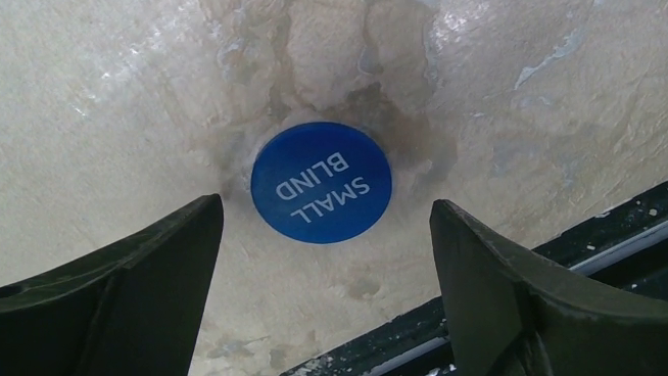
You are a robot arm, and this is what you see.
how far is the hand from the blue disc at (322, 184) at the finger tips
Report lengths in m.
0.008 m

